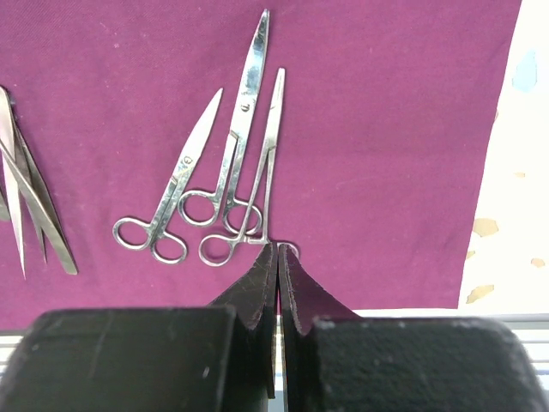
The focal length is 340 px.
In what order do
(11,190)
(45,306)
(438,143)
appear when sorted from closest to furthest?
(438,143) → (11,190) → (45,306)

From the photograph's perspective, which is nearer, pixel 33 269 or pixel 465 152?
pixel 465 152

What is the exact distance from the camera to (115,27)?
0.16 m

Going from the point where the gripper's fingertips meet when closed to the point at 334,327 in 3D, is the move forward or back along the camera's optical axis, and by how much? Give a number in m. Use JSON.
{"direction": "back", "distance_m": 0.117}

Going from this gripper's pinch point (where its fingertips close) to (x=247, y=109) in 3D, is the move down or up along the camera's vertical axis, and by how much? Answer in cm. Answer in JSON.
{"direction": "up", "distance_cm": 7.3}

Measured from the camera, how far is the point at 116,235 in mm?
237

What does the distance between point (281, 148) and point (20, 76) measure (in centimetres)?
14.5

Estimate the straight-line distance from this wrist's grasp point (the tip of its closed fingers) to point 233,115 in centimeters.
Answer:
8.3

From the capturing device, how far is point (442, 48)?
163 mm

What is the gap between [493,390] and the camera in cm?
2.9

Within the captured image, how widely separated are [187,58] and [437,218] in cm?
17.8

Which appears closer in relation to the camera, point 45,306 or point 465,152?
point 465,152

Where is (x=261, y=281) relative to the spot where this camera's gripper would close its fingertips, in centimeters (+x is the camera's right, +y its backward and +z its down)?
(-0.4, 5.1, 0.3)

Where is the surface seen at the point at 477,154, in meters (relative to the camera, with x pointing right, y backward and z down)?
(0.114, -0.194, -0.033)

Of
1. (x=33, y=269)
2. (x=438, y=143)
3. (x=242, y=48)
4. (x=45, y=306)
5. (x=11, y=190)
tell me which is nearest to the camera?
(x=242, y=48)

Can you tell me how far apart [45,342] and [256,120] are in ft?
0.55

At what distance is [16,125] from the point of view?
0.637 feet

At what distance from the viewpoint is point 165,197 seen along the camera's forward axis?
219 millimetres

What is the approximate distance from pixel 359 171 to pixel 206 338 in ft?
0.60

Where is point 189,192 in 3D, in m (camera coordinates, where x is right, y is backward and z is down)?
(-0.059, -0.215, -0.012)

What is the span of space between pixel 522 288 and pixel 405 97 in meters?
0.19

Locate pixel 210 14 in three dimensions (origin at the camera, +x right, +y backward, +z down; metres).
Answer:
(-0.034, -0.158, -0.093)

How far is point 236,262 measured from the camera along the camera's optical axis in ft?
0.82

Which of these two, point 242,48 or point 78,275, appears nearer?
point 242,48

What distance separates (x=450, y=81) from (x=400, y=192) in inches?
2.69

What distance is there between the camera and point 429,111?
181 mm

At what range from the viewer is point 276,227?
23.0 cm
